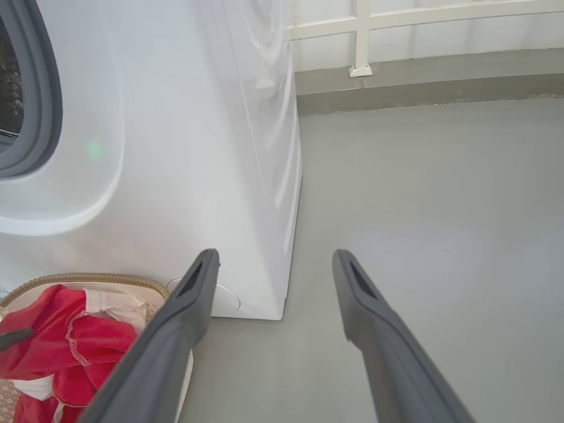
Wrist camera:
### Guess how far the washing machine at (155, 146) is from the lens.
24.8 centimeters.

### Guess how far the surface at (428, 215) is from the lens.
60.9 centimeters.

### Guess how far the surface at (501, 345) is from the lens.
39.8 centimeters.

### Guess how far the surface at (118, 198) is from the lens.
29.5 centimeters.

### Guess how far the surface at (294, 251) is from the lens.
57.7 centimeters.

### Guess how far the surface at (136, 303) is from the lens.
40.3 centimeters.

